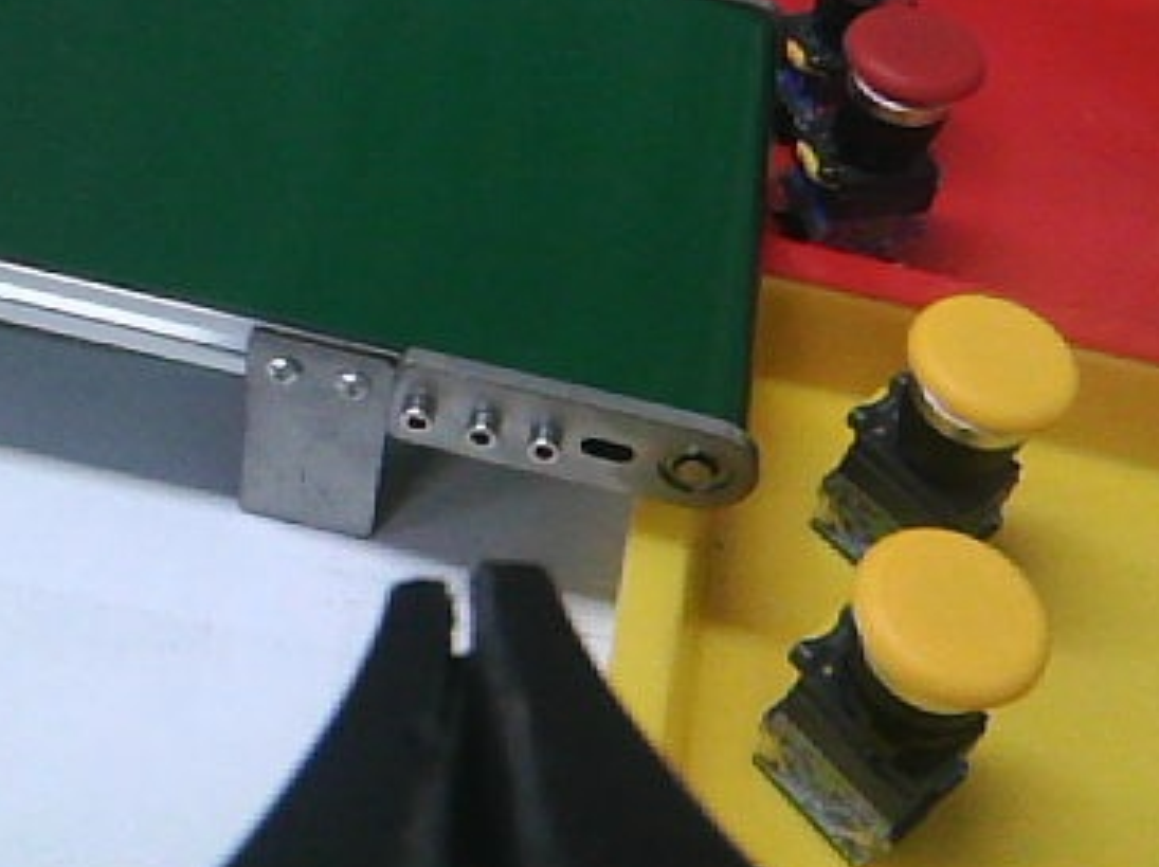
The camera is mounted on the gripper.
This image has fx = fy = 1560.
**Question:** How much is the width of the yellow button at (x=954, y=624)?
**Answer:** 1.5 inches

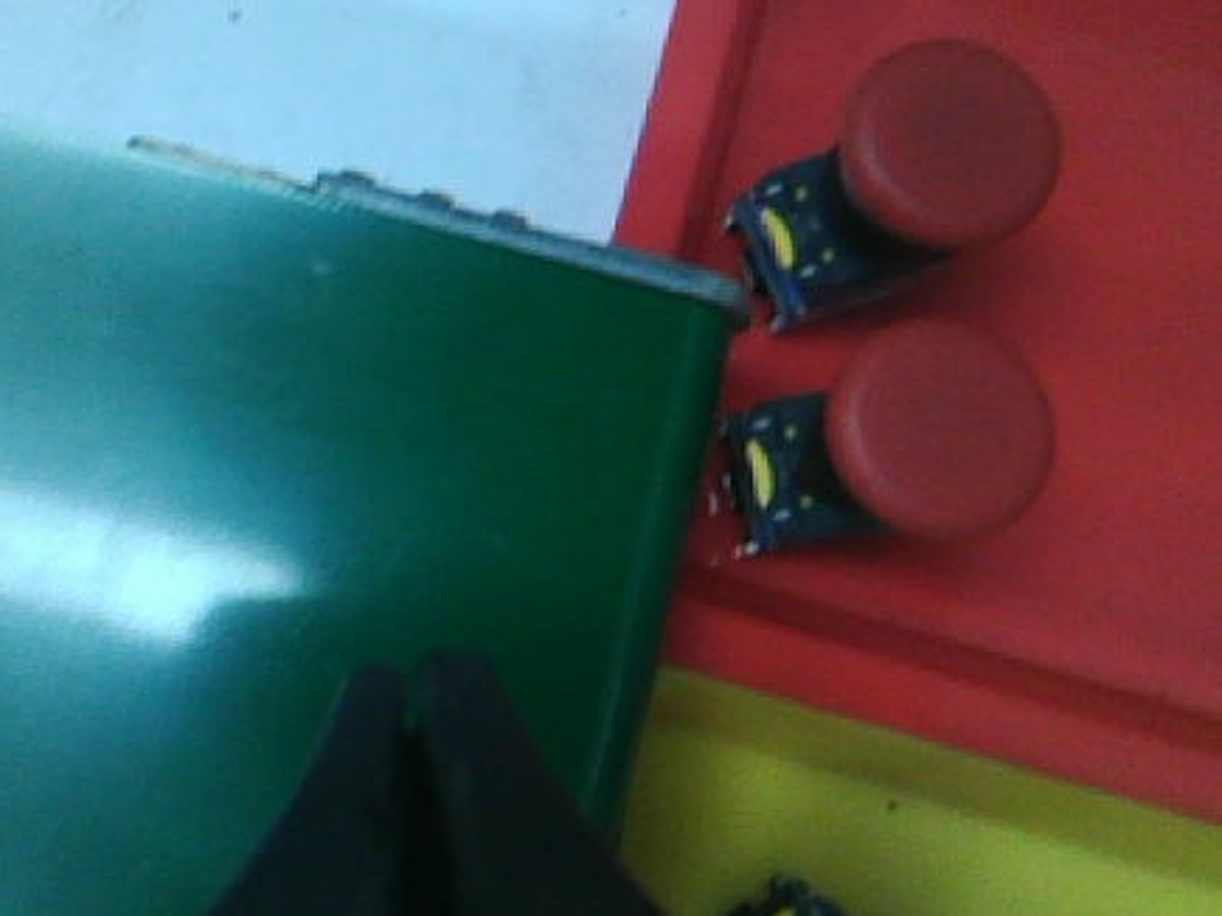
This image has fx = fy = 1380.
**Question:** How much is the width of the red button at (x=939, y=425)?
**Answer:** 1.5 inches

